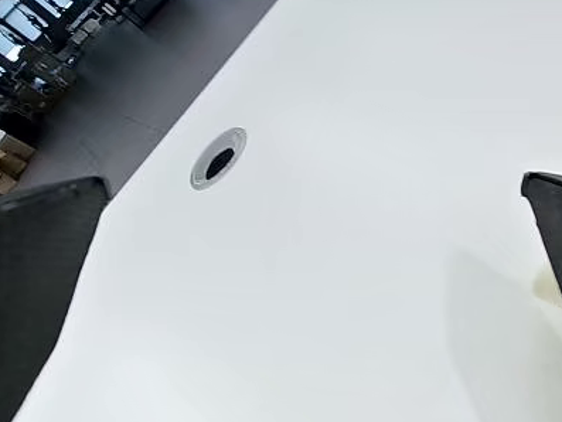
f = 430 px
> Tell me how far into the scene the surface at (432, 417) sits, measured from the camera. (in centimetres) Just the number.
13.9
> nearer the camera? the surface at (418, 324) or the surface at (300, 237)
surface at (418, 324)
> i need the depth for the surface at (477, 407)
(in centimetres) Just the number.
13.0
